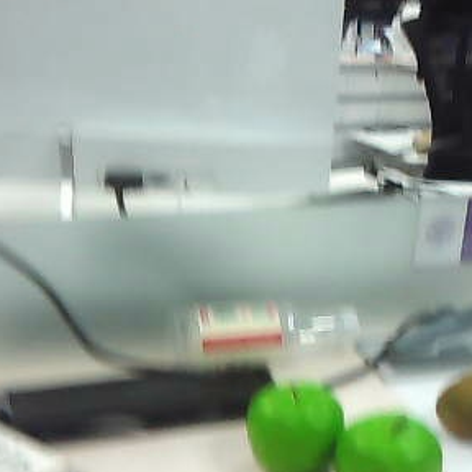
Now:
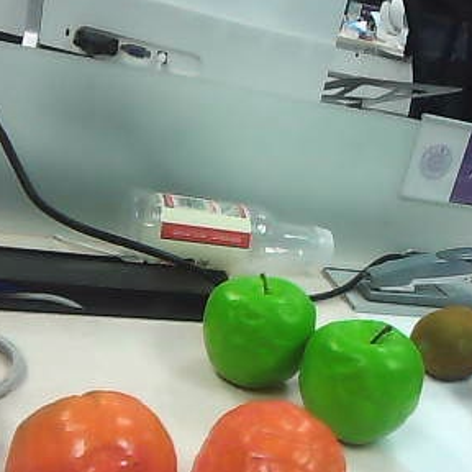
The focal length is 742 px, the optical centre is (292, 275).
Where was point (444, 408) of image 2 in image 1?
out of view
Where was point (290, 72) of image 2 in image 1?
[297, 169]
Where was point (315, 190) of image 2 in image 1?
[334, 277]
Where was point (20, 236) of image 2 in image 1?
[85, 367]
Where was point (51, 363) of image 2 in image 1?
out of view
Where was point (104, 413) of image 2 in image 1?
out of view
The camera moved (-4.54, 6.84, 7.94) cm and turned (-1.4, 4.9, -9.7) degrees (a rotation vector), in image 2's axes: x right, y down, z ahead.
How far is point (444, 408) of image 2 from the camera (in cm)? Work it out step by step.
Same point in image 1: out of view, so can't triangulate
Depth by eye: about 55.8 cm
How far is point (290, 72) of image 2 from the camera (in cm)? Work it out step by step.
Same point in image 1: (297, 169)
Lens distortion: small
With the camera's turn undone = (297, 169) rotated by (1.4, -4.9, 9.7) degrees = (253, 147)
Disparity in y = 147 - 72 = 75 px
Pixels from centre = 147 - 275 = -128 px
Depth = (focal length * move down - pixels from centre * move ahead) / disparity = (742 * 6.84 - (-128) * 7.94) / 75 = (5075.28 - (-1016.32)) / 75 = 6091.6 / 75 = 81.2 cm
